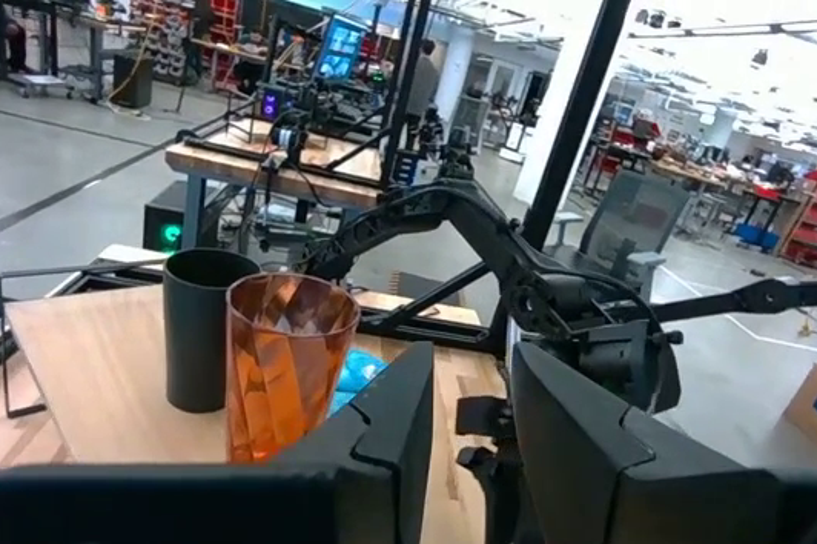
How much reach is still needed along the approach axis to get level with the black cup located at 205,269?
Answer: 319 mm.
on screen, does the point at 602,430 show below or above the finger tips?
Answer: Below.
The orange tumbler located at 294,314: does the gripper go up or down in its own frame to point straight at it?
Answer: Down.
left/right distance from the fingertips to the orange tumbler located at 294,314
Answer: Left: 118 mm.
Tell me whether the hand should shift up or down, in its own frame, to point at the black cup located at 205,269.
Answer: Down.
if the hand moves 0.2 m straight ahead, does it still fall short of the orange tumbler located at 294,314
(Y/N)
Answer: Y.
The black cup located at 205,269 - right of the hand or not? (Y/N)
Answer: N.
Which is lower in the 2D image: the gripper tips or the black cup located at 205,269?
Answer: The gripper tips.
